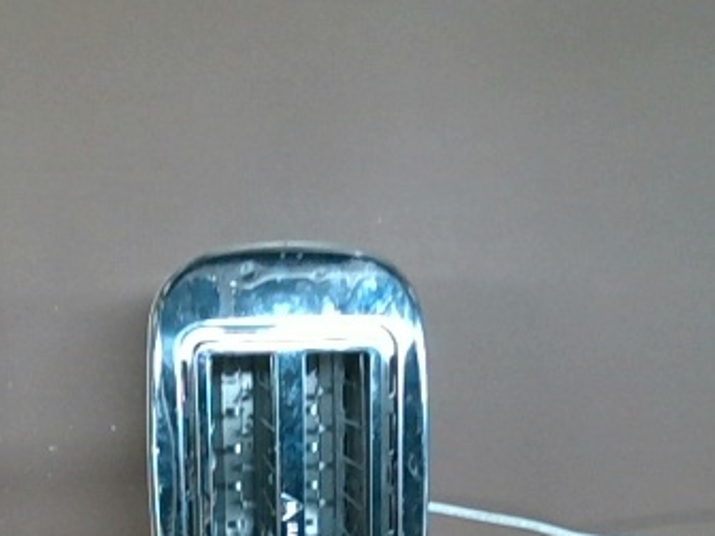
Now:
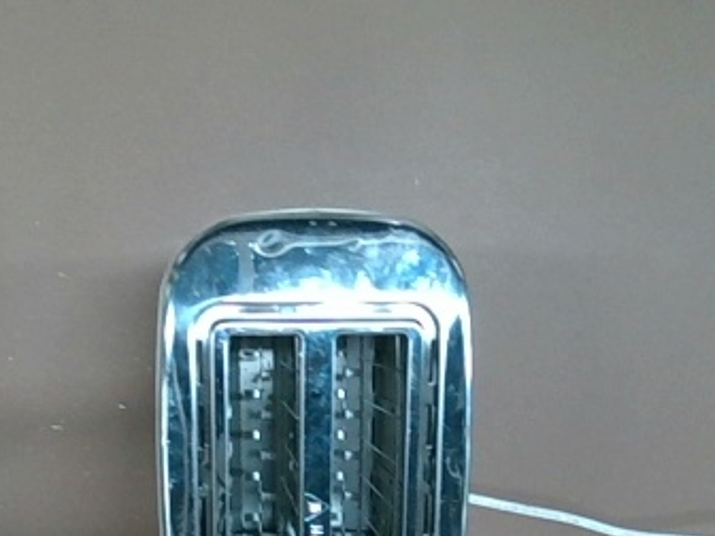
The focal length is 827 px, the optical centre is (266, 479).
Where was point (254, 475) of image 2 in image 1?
[236, 485]
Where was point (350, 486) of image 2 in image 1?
[324, 494]
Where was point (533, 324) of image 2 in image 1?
[488, 345]
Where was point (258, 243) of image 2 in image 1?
[235, 274]
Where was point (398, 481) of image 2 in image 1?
[365, 484]
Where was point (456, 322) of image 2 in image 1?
[412, 340]
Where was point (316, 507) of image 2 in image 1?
[291, 506]
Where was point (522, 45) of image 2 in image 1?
[470, 97]
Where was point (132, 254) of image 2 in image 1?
[122, 288]
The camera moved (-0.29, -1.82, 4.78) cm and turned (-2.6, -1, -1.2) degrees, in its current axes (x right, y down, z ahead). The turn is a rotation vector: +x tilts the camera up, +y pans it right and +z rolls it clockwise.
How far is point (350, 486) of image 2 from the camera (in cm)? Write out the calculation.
Same point in image 1: (324, 494)
Lens distortion: small
With the camera's turn undone = (324, 494) rotated by (2.6, 1, 1.2) degrees = (339, 458)
Parallax in y = 458 - 486 = -28 px
Pixels from centre = 458 - 479 = -21 px
Depth = (focal length * move down - pixels from centre * move ahead) / parallax = (827 * (-1.82) - (-21) * 4.78) / (-28) = (-1505.14 - (-100.38)) / (-28) = -1404.76 / (-28) = 50.2 cm
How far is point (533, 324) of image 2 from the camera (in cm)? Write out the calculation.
Same point in image 1: (488, 345)
Lens distortion: small
With the camera's turn undone = (488, 345) rotated by (2.6, 1, 1.2) degrees = (509, 310)
Parallax in x = 509 - 533 = -24 px
Pixels from centre = 509 - 266 = 243 px
Depth = (focal length * move right - pixels from centre * move ahead) / parallax = (827 * (-0.29) - 243 * 4.78) / (-24) = (-239.83 - 1161.54) / (-24) = -1401.37 / (-24) = 58.4 cm
